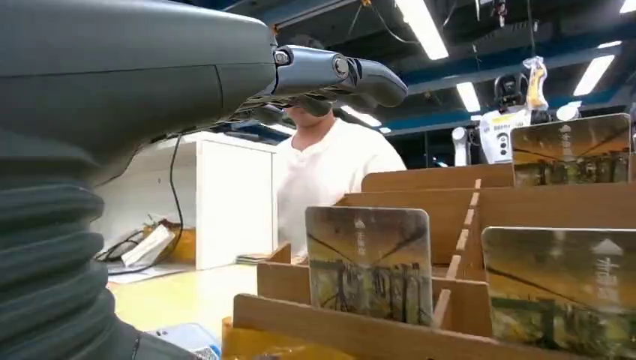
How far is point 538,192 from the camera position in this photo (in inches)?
7.54

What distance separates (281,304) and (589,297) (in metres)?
0.107

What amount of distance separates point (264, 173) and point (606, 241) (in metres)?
0.647

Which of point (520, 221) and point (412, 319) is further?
point (520, 221)

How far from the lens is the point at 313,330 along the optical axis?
0.437 ft

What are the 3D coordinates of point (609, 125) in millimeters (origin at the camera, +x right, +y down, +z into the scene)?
(152, -29, 168)

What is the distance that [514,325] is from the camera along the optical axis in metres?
0.096

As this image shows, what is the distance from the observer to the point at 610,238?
7.4 cm

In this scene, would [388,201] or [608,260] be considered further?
[388,201]

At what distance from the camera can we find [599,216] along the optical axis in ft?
0.582

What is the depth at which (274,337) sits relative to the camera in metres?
0.145

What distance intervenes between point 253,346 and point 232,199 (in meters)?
0.496

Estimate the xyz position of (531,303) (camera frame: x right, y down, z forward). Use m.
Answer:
(0.060, 0.034, 0.090)

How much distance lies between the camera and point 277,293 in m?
0.168

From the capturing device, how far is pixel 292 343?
0.139m

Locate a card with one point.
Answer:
(369, 264)

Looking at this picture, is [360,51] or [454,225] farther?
[360,51]

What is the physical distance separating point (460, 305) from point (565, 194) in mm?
111
